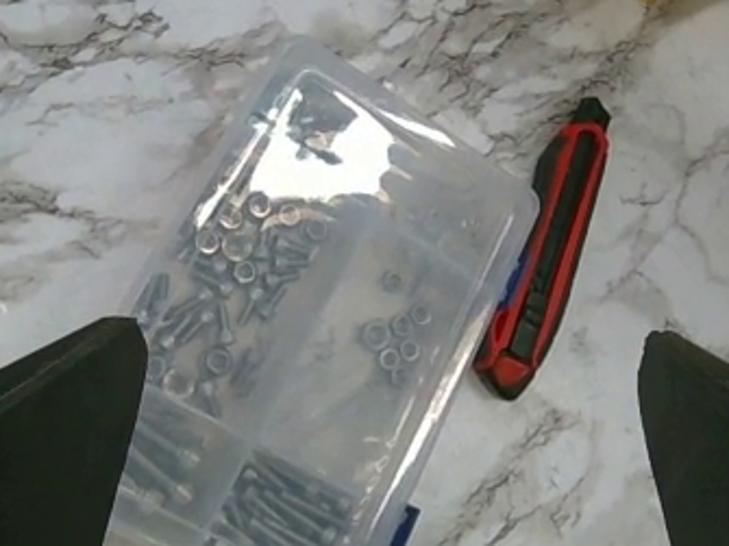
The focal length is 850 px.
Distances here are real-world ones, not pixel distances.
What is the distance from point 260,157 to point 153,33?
0.230 ft

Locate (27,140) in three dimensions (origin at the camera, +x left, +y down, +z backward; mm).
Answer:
(134, -53, -347)

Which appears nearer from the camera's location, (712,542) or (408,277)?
(712,542)

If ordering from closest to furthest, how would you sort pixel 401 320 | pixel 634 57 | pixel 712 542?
pixel 712 542
pixel 401 320
pixel 634 57

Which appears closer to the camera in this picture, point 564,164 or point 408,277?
point 408,277

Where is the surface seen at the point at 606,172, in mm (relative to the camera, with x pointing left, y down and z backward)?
(-129, -54, -447)

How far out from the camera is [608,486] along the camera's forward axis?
16.79 inches

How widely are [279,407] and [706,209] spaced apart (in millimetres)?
268

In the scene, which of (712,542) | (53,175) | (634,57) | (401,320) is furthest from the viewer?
(634,57)

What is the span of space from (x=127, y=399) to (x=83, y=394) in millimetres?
18

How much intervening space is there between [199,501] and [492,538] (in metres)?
0.143

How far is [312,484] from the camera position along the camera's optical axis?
1.178 ft

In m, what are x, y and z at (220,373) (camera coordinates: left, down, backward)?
(0.059, 0.041, -0.358)

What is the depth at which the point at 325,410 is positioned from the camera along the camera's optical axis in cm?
37.1

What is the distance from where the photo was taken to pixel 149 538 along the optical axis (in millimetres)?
337

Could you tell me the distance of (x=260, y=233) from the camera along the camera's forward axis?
370 millimetres

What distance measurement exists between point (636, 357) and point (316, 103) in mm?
212

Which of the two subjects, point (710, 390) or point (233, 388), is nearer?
point (710, 390)

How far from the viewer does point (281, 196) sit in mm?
374

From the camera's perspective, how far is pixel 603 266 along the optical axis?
440mm

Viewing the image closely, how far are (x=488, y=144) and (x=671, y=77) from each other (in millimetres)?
130

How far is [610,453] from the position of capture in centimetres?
42.9

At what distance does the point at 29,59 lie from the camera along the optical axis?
35.0 cm
